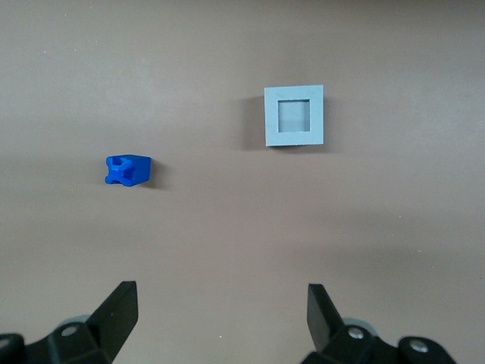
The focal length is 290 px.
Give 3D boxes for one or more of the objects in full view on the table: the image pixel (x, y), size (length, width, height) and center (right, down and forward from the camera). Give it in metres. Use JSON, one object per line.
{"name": "blue plastic block", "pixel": [125, 170], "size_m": [0.050, 0.047, 0.088], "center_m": [-0.193, -0.023, 0.512]}

